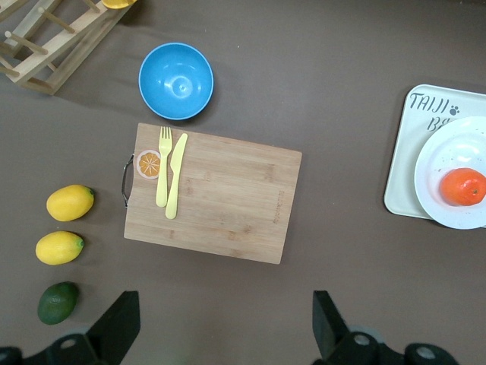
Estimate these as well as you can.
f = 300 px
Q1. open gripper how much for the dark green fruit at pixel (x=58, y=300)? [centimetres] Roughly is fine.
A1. Around 6 cm across.

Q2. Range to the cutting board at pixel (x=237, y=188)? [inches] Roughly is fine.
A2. About 23 in from the camera.

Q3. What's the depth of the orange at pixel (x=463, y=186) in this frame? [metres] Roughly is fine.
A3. Approximately 0.55 m.

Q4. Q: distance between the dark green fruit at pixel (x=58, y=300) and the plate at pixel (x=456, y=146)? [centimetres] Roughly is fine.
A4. My estimate is 87 cm.

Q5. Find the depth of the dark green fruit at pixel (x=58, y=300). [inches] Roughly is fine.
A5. Roughly 23 in.

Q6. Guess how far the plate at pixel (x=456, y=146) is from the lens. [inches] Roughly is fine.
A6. Its depth is about 24 in.

